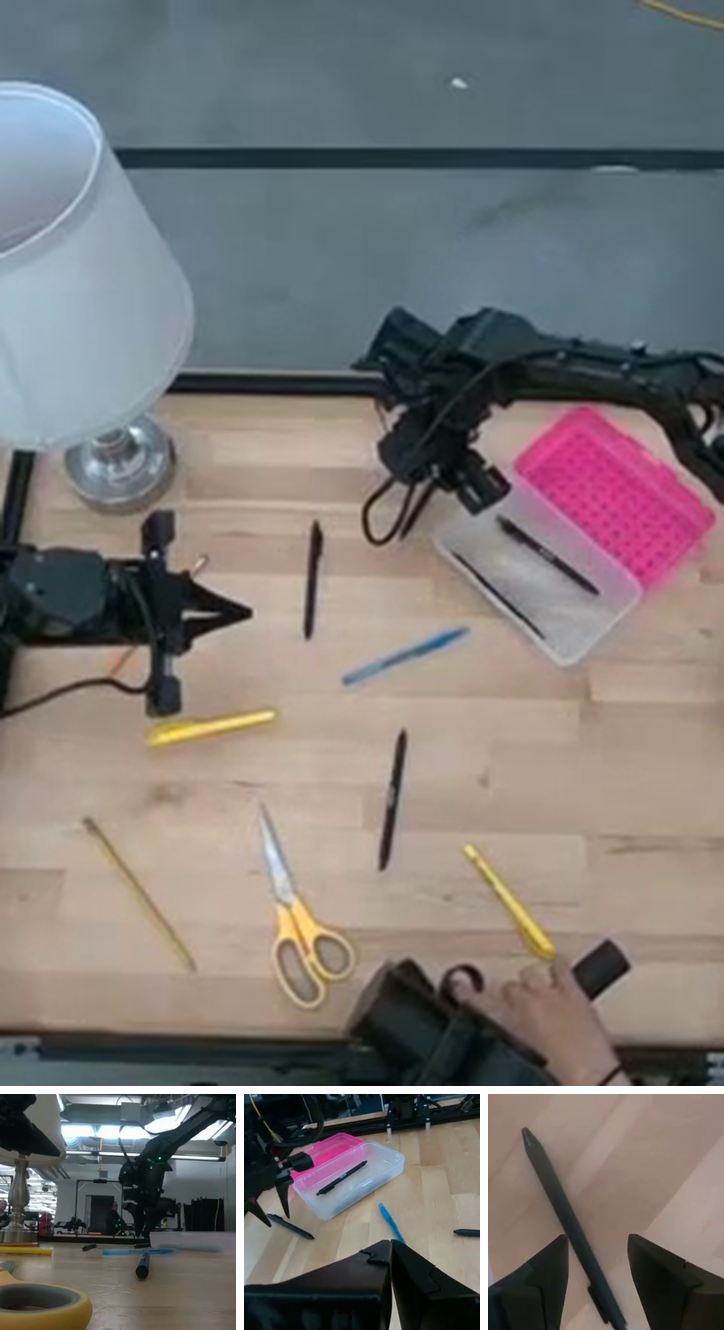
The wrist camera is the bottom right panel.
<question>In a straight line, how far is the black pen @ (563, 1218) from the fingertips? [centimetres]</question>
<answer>2.8cm</answer>
